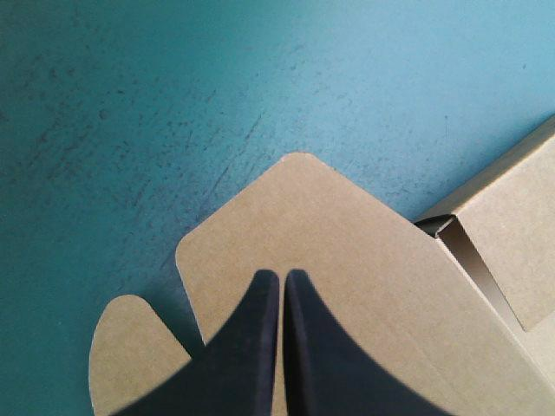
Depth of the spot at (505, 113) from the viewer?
15.2 in
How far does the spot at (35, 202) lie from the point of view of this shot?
14.2 in
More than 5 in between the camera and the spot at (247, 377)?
No
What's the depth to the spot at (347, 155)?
14.8 in
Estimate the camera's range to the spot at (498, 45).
15.6 in
